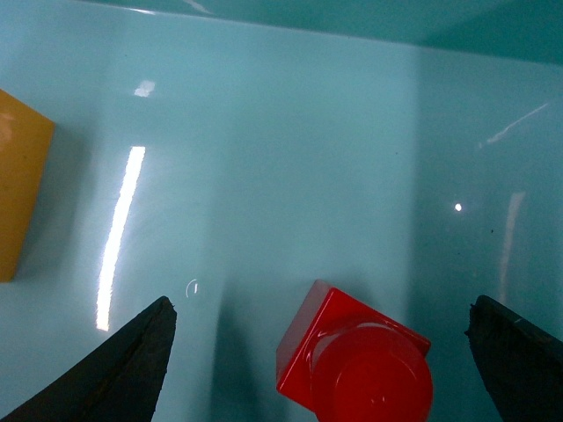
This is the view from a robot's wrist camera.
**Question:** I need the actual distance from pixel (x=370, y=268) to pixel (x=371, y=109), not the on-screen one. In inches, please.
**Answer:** 2.5 in or so.

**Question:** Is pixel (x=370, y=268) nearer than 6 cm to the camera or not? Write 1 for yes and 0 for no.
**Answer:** 0

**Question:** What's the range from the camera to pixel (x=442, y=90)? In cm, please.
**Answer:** Pixel (x=442, y=90) sits about 14.5 cm away.

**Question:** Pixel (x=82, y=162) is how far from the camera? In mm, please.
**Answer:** That's 137 mm.

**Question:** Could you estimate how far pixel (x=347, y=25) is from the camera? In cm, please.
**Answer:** 13.9 cm from the camera.

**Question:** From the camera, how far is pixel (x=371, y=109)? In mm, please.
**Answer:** About 143 mm from the camera.

